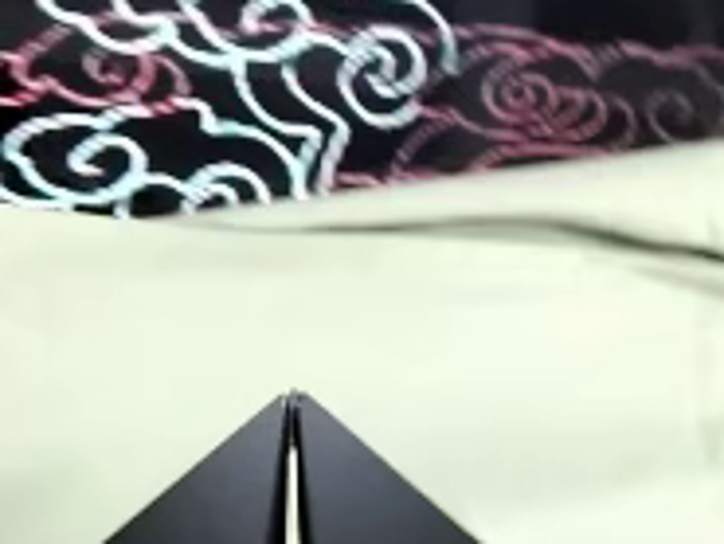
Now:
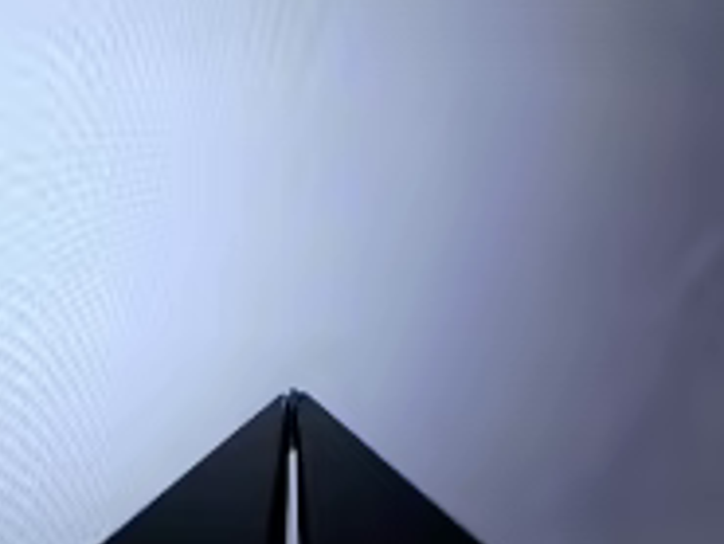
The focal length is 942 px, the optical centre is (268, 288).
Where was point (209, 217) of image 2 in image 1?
[310, 322]
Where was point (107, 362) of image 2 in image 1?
[187, 467]
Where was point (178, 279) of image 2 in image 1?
[269, 386]
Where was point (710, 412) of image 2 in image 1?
out of view
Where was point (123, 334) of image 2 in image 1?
[206, 440]
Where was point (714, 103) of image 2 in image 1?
out of view
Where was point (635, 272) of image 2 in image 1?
out of view
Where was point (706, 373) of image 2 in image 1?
out of view
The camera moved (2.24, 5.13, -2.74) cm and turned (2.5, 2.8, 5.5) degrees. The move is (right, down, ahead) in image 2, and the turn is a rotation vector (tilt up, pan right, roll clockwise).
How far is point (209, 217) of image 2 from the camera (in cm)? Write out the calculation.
Same point in image 1: (310, 322)
Lens distortion: small
Without the rotation = (310, 322) rotated by (-2.5, -2.8, -5.5) degrees = (269, 361)
Disparity in y = 361 - 217 = 144 px
Pixels from centre = 361 - 288 = 73 px
Depth = (focal length · move down - pixels from centre · move ahead) / disparity = (942 · 5.13 - 73 · (-2.74)) / 144 = (4832.46 - (-200.02)) / 144 = 5032.48 / 144 = 34.9 cm
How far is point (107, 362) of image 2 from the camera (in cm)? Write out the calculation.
Same point in image 1: (187, 467)
Lens distortion: small
Without the rotation = (187, 467) rotated by (-2.5, -2.8, -5.5) degrees = (159, 520)
Disparity in y = 520 - 362 = 158 px
Pixels from centre = 520 - 288 = 232 px
Depth = (focal length · move down - pixels from centre · move ahead) / disparity = (942 · 5.13 - 232 · (-2.74)) / 158 = (4832.46 - (-635.68)) / 158 = 5468.14 / 158 = 34.6 cm
